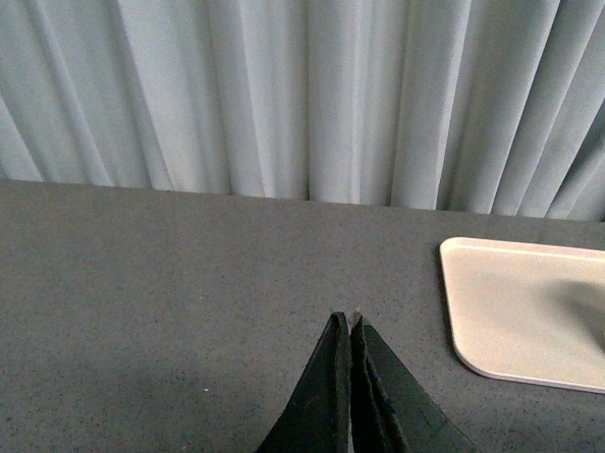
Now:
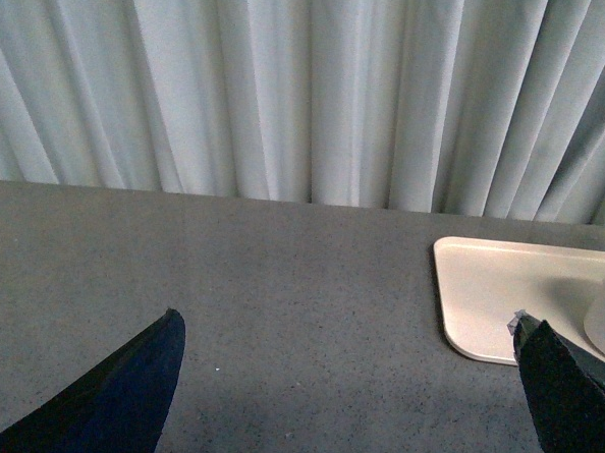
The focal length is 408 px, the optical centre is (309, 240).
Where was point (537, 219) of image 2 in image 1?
[548, 216]
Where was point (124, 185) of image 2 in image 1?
[111, 182]
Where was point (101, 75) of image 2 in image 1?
[82, 66]
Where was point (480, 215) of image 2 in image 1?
[488, 212]
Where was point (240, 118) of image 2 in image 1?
[232, 111]
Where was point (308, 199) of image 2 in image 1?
[305, 195]
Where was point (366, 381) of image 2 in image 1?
hidden
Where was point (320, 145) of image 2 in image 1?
[318, 139]
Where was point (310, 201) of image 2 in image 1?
[307, 197]
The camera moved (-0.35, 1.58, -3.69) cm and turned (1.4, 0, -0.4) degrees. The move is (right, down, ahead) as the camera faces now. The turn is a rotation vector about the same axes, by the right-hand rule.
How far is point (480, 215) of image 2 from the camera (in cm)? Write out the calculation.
Match in image 1: (488, 212)
Lens distortion: small
With the camera's turn undone = (488, 212) rotated by (-1.4, 0, 0.4) degrees = (488, 223)
Disparity in x = 488 − 480 = 8 px, too small to triangulate
Depth ≈ 66.3 cm
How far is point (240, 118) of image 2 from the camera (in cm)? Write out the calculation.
Match in image 1: (232, 111)
Lens distortion: small
With the camera's turn undone = (232, 111) rotated by (-1.4, 0, 0.4) degrees = (233, 121)
Disparity in x = 233 − 240 = -7 px, too small to triangulate
Depth ≈ 62.8 cm
